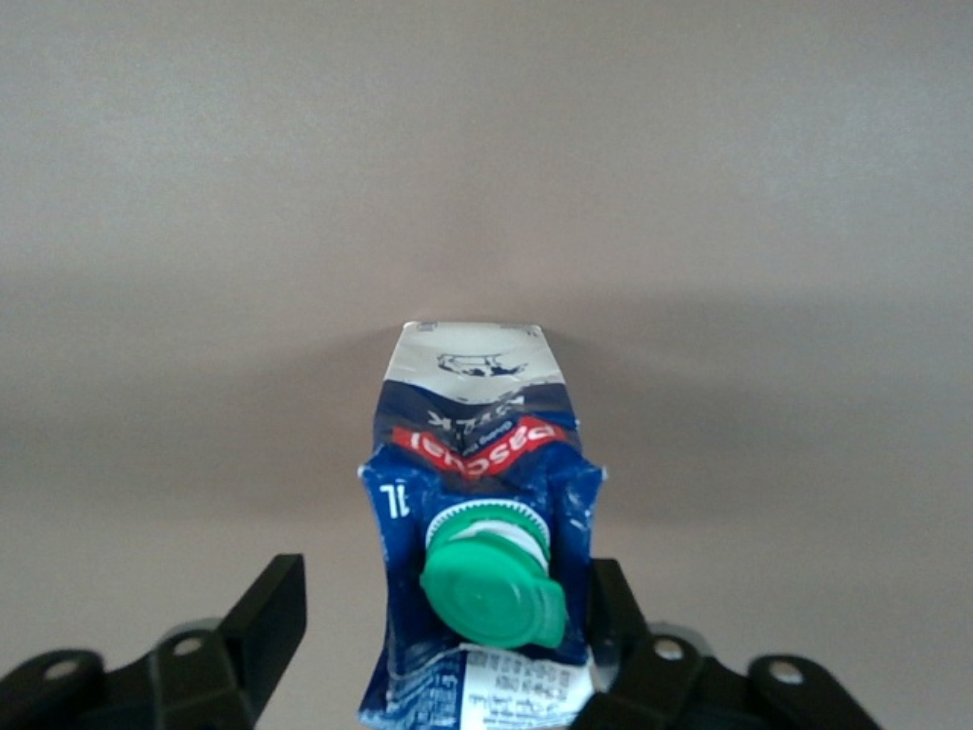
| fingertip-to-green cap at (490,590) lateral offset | 0.4 inches to the right |
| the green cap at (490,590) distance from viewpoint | 5.3 inches |
